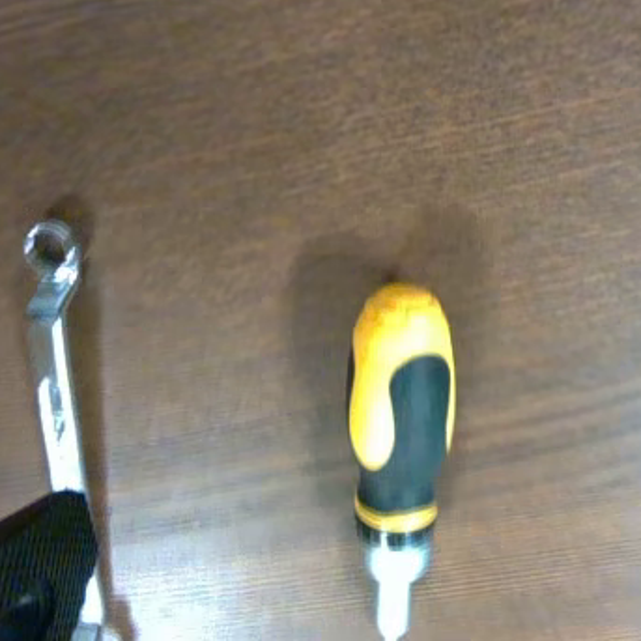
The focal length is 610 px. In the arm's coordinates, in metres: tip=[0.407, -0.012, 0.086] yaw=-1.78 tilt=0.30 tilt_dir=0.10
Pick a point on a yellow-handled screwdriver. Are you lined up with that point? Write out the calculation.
Yellow-handled screwdriver: at (400, 363)
Spot straight below the gripper: (401, 395)
Gap right in the picture ≈ 0.000 m
Gap up in the picture ≈ 0.008 m
Picture right, in the arm's axes = (cos(yaw), sin(yaw)) = (cos(-1.78), sin(-1.78)) = (-0.208, -0.978)
Picture up, in the arm's axes = (-sin(yaw), cos(yaw)) = (0.978, -0.208)
Move = gap right × picture right + gap up × picture up = 0.000 × (-0.208, -0.978) + 0.008 × (0.978, -0.208) = (0.008, -0.002) m
New position = tip + move = (0.407, -0.012) + (0.008, -0.002) = (0.415, -0.014) m
Distance to move = √(0.008² + (-0.002)²) = 0.008 m
Lined up (within 0.02 m)? 0.008 < 0.02, so yes
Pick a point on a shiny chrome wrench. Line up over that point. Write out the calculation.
Shiny chrome wrench: at (51, 245)
Spot straight below the gripper: (401, 395)
Gap right in the picture ≈ -0.110 m
Gap up in the picture ≈ 0.035 m
Picture right, in the arm's axes = (cos(yaw), sin(yaw)) = (cos(-1.78), sin(-1.78)) = (-0.208, -0.978)
Picture up, in the arm's axes = (-sin(yaw), cos(yaw)) = (0.978, -0.208)
Move = gap right × picture right + gap up × picture up = -0.110 × (-0.208, -0.978) + 0.035 × (0.978, -0.208) = (0.057, 0.100) m
New position = tip + move = (0.407, -0.012) + (0.057, 0.100) = (0.464, 0.088) m
Distance to move = √(0.057² + 0.100²) = 0.115 m
Lined up already (within 0.02 m)? 0.115 ≥ 0.02, so no
